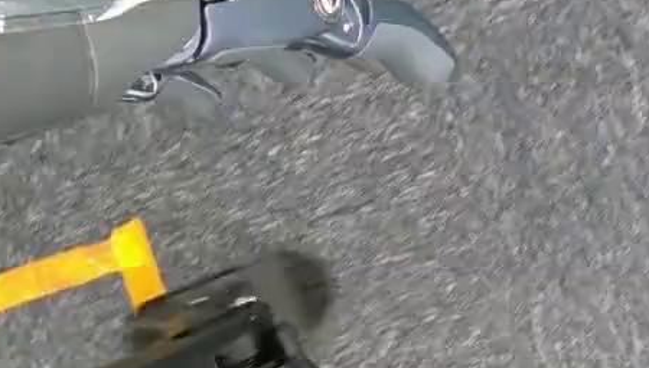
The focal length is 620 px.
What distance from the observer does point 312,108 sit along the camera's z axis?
0.571 metres

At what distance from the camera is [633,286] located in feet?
1.837

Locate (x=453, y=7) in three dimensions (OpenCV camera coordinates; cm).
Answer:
(11.6, -15.8, 57.2)

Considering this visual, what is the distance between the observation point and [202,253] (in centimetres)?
57.1

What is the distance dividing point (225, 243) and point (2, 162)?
8.93 inches

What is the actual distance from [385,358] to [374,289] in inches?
2.56

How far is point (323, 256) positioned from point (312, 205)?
4.8cm

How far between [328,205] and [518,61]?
0.215m

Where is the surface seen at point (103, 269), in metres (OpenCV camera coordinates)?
(-0.208, 0.080, 0.570)

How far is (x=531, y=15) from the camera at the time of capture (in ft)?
1.870

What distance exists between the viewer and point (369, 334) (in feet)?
1.853

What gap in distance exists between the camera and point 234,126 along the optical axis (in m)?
0.572

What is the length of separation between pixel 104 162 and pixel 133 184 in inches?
1.34

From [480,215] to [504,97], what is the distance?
10.9 cm

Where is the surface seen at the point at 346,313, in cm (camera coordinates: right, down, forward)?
(2.0, 12.0, 56.6)

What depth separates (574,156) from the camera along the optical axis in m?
0.565

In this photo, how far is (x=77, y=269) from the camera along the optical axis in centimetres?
57.1

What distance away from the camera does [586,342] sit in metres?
0.559
